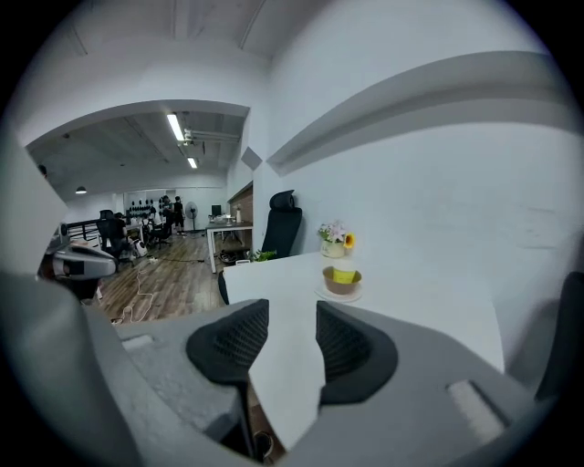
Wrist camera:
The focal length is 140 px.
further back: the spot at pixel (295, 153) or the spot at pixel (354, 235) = The spot at pixel (295, 153)
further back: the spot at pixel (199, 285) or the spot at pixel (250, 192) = The spot at pixel (250, 192)
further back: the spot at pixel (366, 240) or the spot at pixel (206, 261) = The spot at pixel (206, 261)
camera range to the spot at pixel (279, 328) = 24.7 cm
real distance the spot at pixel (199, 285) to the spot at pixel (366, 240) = 202.8 cm
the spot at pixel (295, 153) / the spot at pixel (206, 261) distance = 252.7 cm
